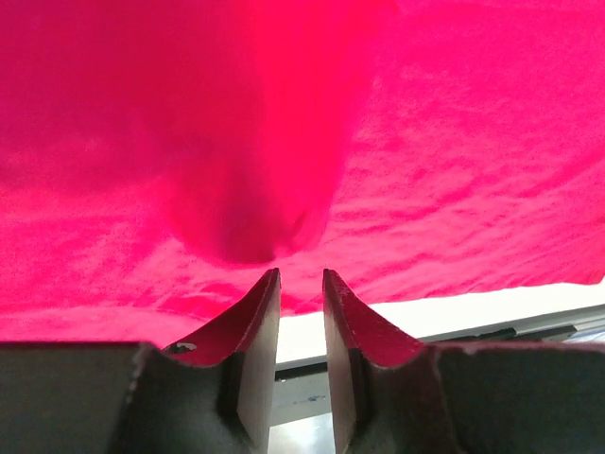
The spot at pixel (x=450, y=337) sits 78 mm from the camera.
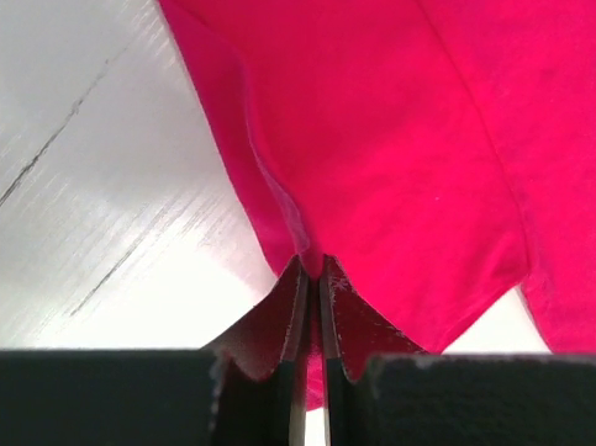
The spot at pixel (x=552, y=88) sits 190 mm from the camera.
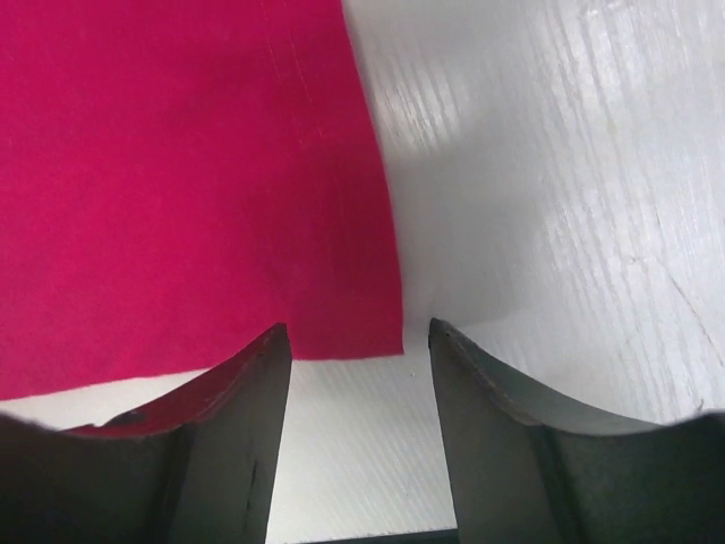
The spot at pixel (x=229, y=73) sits 130 mm from the camera.
